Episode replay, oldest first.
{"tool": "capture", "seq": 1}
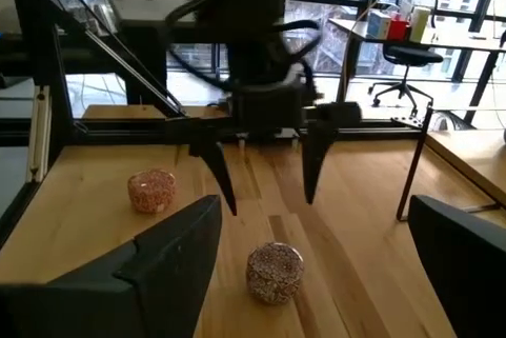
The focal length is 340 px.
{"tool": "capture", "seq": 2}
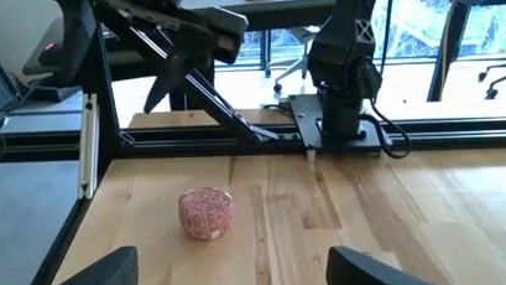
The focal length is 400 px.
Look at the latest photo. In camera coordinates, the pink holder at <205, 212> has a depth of 0.442 m.
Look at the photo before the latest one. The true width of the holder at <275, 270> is 0.059 m.
